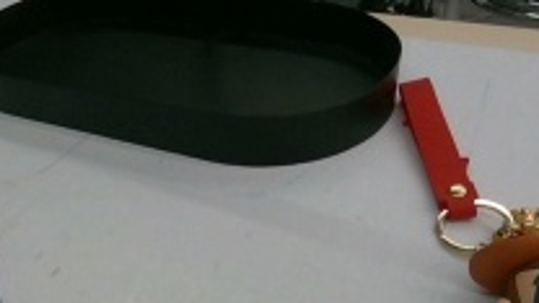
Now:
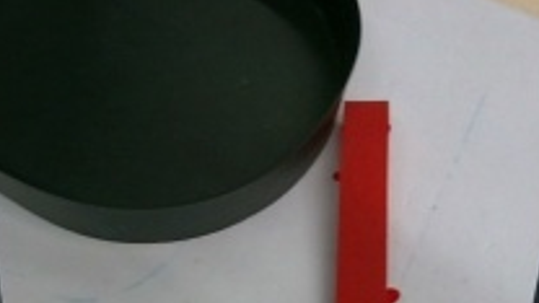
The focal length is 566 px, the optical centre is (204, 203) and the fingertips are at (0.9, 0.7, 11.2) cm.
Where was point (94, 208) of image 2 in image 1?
[240, 125]
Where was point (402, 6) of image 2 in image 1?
[419, 52]
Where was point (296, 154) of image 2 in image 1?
[369, 104]
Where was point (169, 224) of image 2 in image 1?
[296, 137]
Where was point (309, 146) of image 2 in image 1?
[377, 99]
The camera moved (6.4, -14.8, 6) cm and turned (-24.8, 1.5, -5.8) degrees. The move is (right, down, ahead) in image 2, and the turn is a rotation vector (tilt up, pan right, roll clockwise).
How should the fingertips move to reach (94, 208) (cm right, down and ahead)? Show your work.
Same point in image 1: (240, 125)
Lens distortion: small
Corrected for the turn = (240, 125) rotated by (24.8, -1.5, 5.8) degrees = (253, -154)
Parallax in y = -154 - 208 = -362 px
Pixels from centre = -154 - 203 = -357 px
Depth = (focal length * move down - pixels from centre * move ahead) / parallax = (566 * (-14.8) - (-357) * 6) / (-362) = (-8376.8 - (-2142)) / (-362) = -6234.8 / (-362) = 17.2 cm
Right of the camera = (x - centre x) * depth / focal length = (94 - 204) * 17.2 / 566 = -3.3 cm
Down from the camera = (y - centre y) * depth / focal length = (208 - 203) * 17.2 / 566 = 0.2 cm
Offset = (right, down, depth) - fingertips = (-3.3, 0.2, 17.2) - (0.9, 0.7, 11.2) = (-4.2, -0.5, 6.0) cm
Between the fingers? no
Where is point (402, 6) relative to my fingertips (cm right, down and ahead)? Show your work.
Same point in image 1: (419, 52)
Lens distortion: small
Corrected for the turn = (419, 52) rotated by (24.8, -1.5, 5.8) degrees = (483, -232)
Parallax in y = -232 - 6 = -238 px
Pixels from centre = -232 - 203 = -435 px
Depth = (focal length * move down - pixels from centre * move ahead) / parallax = (566 * (-14.8) - (-435) * 6) / (-238) = (-8376.8 - (-2610)) / (-238) = -5766.8 / (-238) = 24.2 cm
Right of the camera: about 8.6 cm
Down from the camera: about -8.5 cm
Offset = (right, down, depth) - fingertips = (8.6, -8.5, 24.2) - (0.9, 0.7, 11.2) = (7.7, -9.2, 13.0) cm
Between the fingers? no
